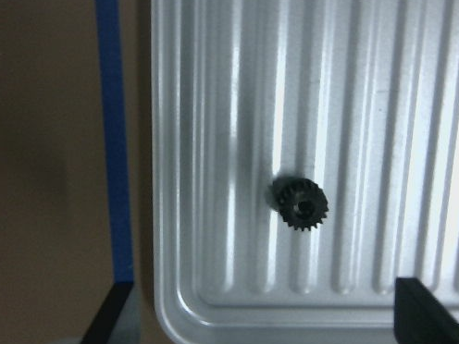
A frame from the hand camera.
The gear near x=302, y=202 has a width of 21 millimetres.
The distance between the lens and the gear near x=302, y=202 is 194 millimetres.
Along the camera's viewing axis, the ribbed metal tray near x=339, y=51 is 189 millimetres out.
